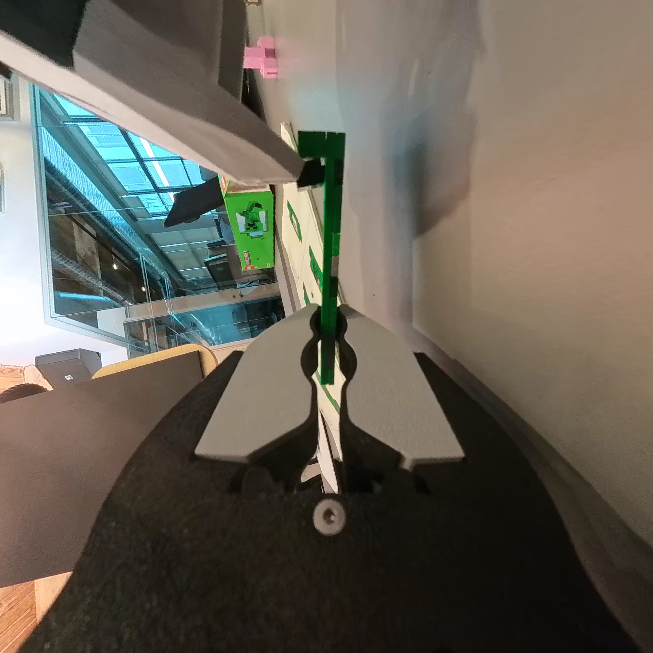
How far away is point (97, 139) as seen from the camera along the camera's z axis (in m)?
4.066

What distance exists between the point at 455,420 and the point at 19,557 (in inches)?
28.25

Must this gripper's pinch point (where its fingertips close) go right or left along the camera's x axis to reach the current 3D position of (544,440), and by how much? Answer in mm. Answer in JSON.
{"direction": "right", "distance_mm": 58}

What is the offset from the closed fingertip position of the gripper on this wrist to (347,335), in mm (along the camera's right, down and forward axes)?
(8, 12, -40)

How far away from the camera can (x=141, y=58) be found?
6.0 centimetres

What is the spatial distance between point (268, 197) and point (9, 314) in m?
3.067

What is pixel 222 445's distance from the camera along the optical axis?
0.065 m

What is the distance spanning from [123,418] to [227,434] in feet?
1.679

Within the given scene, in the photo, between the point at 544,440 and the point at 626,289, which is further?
the point at 544,440

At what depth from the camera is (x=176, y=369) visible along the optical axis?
18.05 inches

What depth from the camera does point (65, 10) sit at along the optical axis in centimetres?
5.3

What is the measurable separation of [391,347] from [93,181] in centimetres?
581.2

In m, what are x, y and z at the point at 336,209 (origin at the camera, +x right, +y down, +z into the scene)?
(0.003, -0.042, 0.099)

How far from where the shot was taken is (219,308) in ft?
13.542

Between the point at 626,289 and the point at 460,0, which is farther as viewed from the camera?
the point at 460,0

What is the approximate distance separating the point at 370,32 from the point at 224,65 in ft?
0.202

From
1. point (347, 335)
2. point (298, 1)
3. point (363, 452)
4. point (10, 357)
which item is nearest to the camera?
point (363, 452)

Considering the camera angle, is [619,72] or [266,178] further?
[266,178]

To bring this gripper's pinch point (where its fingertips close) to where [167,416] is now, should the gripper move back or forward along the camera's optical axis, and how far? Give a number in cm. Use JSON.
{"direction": "back", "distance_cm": 7.2}

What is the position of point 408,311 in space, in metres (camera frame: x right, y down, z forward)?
(0.038, -0.007, 0.125)

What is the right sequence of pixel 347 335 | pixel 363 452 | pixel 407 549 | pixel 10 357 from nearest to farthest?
pixel 407 549 → pixel 363 452 → pixel 347 335 → pixel 10 357

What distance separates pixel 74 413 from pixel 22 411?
0.333 feet

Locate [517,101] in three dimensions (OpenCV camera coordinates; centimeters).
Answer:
(4.4, -5.2, 6.3)

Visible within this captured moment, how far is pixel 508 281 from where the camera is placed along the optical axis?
74mm

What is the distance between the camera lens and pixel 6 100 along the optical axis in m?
2.582

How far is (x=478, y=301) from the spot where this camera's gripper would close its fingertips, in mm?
75

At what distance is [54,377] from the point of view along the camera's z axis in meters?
3.064
